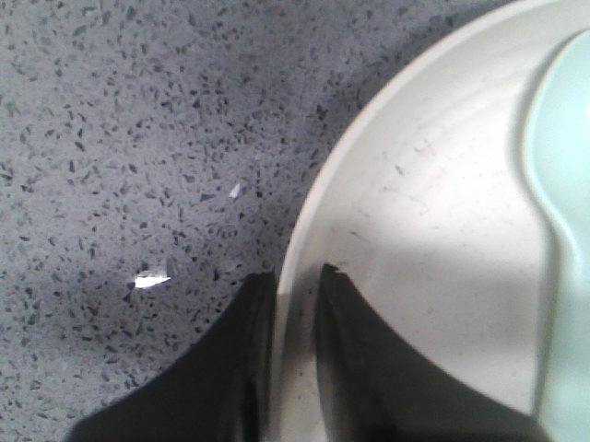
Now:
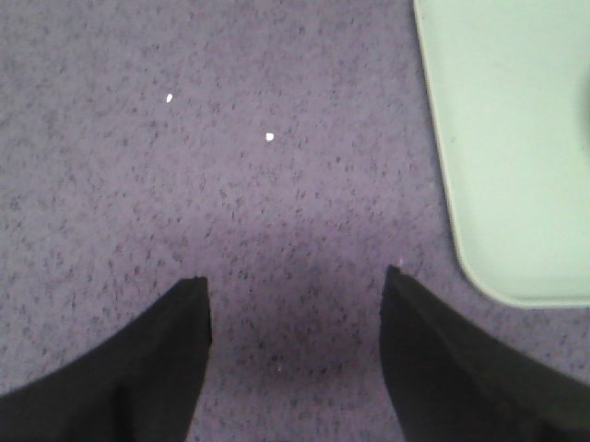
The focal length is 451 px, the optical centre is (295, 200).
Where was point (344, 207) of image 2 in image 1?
out of view
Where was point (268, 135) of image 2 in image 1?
out of view
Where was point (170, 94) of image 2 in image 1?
out of view
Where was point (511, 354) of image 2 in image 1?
on the gripper
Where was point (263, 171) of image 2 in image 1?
out of view
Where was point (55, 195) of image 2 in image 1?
out of view
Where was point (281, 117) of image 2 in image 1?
out of view
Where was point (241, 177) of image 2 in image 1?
out of view
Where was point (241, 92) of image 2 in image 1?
out of view
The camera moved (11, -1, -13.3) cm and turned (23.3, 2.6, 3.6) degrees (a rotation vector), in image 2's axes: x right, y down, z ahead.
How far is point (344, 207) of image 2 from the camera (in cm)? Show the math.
Match in image 1: out of view, so can't triangulate
Estimated depth ≈ 28.6 cm
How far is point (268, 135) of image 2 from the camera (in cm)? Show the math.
Match in image 1: out of view, so can't triangulate
Estimated depth ≈ 30.2 cm
